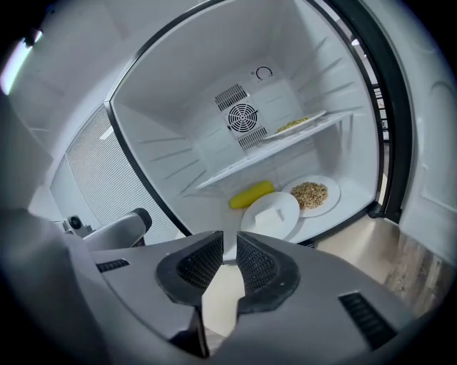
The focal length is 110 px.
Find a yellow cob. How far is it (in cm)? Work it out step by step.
Position in the image: (250, 192)
Endpoints: (230, 207), (272, 183)
Size in pixels = sqrt((272 - 230)^2 + (207 - 183)^2) = 48 px
True size ≈ 16.2 cm
Distance from the camera = focal length * true size / size in pixels = 110 * 16.2 / 48 = 37.1 cm
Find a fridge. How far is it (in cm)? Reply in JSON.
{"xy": [178, 127], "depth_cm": 28.9}
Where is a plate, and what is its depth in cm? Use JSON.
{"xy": [288, 208], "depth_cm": 22.3}
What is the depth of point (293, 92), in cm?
22.5
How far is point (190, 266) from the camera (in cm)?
5.7
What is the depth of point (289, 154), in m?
0.306
